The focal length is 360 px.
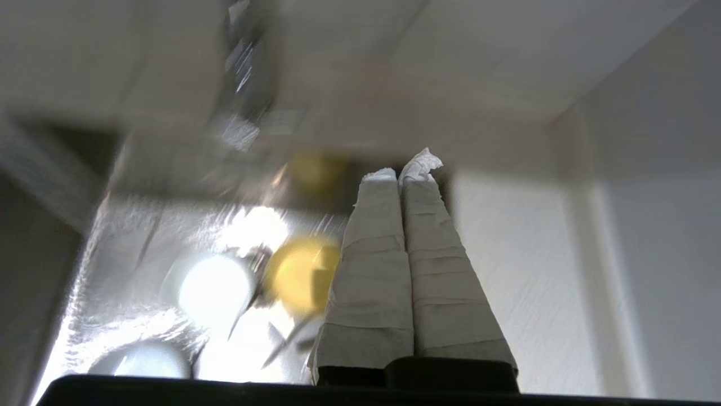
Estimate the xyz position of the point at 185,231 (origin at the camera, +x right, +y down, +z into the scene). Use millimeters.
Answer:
(-280, 44, 574)

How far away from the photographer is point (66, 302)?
1.668 feet

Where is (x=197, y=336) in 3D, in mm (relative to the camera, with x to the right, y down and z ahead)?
(-240, 194, 527)

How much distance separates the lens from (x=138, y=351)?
0.501 meters

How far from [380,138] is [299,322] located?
0.307 meters

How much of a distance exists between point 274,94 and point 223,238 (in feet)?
0.841

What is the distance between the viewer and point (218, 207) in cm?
58.8

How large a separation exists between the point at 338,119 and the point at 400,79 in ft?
0.318

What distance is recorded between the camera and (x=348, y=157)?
0.452 meters

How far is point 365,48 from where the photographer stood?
433 mm

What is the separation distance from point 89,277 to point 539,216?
0.639m

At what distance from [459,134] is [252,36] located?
0.284m

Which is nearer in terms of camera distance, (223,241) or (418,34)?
(418,34)

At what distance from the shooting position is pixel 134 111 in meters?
0.411

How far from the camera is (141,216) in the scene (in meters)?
0.568

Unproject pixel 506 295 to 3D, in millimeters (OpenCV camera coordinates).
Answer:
(166, 105, 413)

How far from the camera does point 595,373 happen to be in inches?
15.72

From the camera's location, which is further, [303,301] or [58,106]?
[303,301]

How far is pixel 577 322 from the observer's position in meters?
0.418

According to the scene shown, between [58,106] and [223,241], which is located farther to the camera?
[223,241]

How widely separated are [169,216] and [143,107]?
0.215 m
